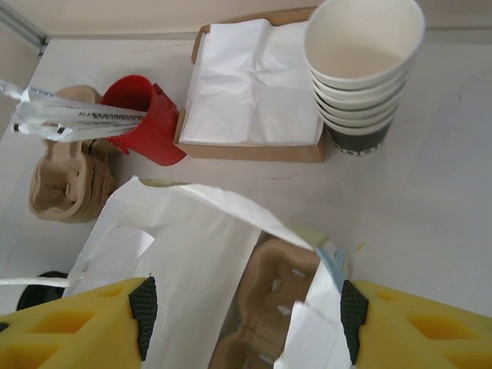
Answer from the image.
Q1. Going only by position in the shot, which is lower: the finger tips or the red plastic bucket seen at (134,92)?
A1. The finger tips are lower in the shot.

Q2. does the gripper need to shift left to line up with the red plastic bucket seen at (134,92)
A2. yes

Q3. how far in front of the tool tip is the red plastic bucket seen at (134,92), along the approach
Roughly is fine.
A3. The forward offset of the red plastic bucket seen at (134,92) from the gripper's fingertips along the approach axis is 39 cm.

